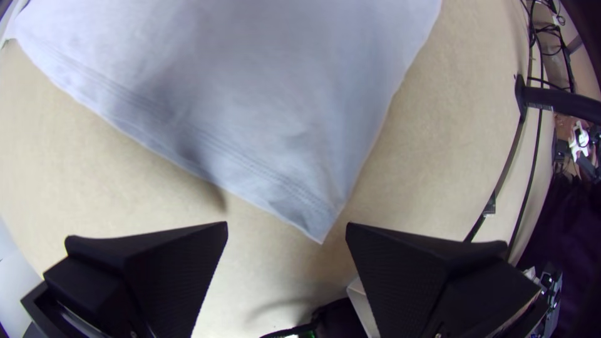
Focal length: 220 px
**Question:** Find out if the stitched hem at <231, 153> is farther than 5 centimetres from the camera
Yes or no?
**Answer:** Yes

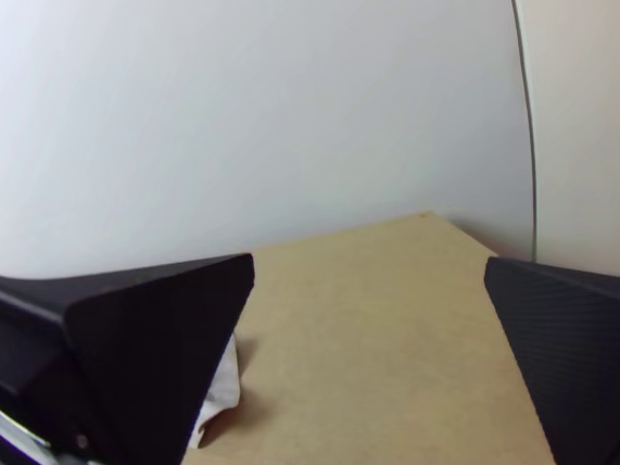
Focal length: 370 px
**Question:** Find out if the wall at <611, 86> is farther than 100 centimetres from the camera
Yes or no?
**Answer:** No

